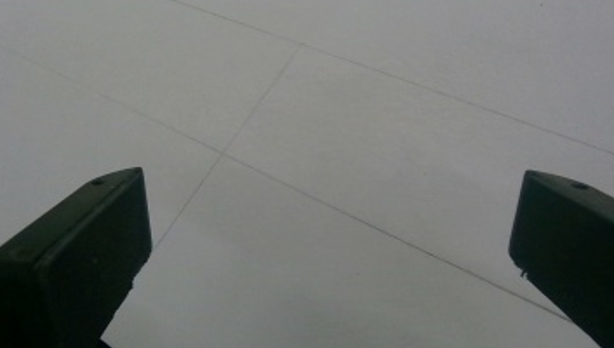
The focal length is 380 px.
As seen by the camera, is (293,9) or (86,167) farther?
(293,9)

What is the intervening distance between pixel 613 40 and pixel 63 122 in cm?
34.4

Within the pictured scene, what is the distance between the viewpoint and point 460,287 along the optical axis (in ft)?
0.583

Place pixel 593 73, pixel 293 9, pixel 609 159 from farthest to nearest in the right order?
1. pixel 293 9
2. pixel 593 73
3. pixel 609 159

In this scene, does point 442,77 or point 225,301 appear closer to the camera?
point 225,301

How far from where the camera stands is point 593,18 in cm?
24.2

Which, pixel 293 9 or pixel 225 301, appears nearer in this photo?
pixel 225 301

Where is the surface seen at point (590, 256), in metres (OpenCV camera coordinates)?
(0.054, 0.016, 0.074)

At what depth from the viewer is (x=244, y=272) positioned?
0.187m

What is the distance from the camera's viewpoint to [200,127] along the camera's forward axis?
0.225 meters

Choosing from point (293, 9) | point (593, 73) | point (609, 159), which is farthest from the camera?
point (293, 9)

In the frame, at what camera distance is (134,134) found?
0.226 metres

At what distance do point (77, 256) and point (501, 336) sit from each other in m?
0.171

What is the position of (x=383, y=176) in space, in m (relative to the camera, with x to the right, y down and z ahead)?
(0.041, 0.001, 0.204)

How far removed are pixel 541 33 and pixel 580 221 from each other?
0.212m

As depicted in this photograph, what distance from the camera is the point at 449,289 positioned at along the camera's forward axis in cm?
17.7

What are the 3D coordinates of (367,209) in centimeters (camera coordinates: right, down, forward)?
(3.1, 1.8, 19.6)

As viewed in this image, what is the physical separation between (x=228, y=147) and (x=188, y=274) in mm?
73

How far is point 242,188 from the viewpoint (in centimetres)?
20.6

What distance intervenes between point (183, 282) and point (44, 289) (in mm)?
137

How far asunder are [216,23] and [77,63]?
0.331ft

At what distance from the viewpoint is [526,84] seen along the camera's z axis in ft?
0.732

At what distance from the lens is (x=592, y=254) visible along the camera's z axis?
7.4 cm
